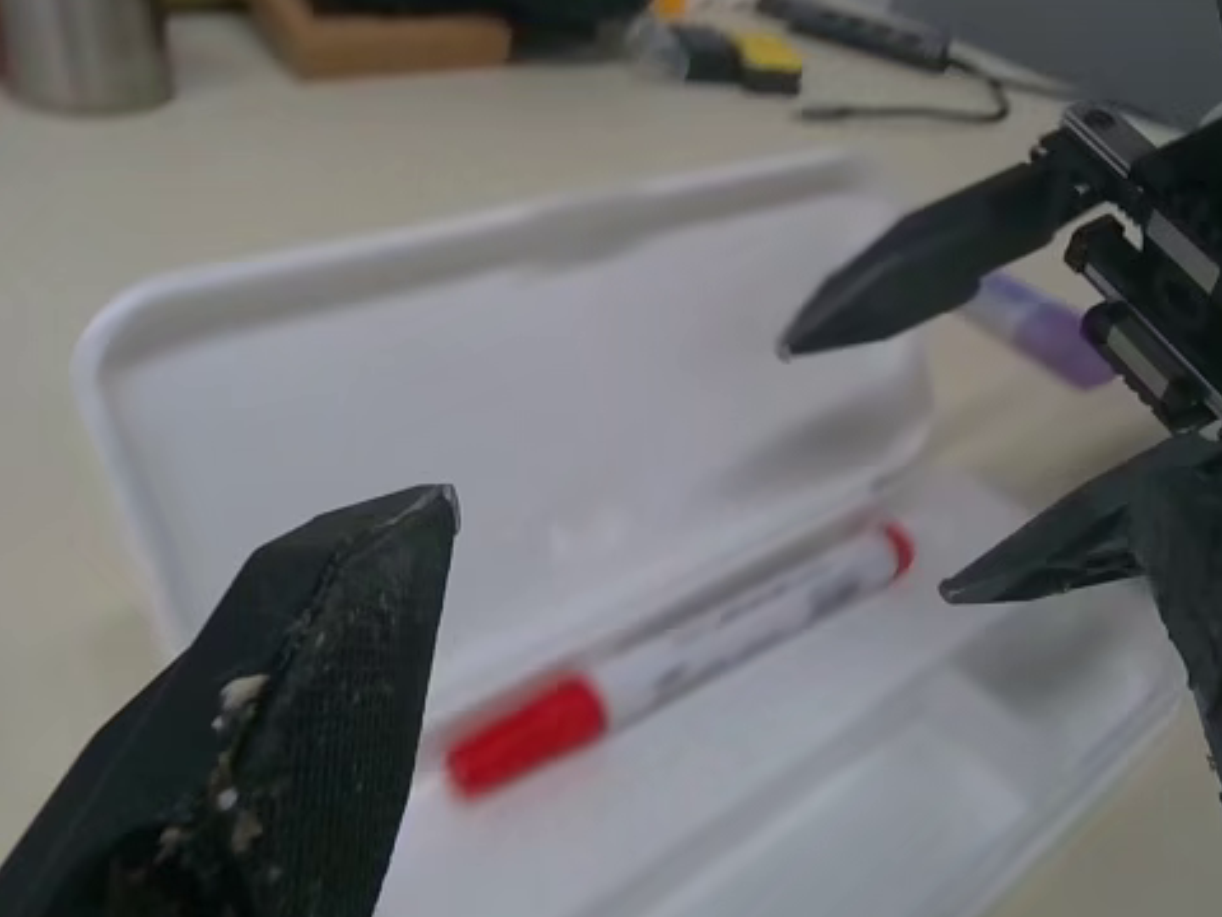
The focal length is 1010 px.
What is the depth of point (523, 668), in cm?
20.8
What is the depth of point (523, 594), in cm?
20.8
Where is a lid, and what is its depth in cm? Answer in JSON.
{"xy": [563, 360], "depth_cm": 21.1}
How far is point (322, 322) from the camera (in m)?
0.180
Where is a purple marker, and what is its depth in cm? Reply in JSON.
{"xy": [1017, 312], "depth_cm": 39.1}
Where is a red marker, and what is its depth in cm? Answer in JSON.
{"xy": [599, 699], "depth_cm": 21.3}
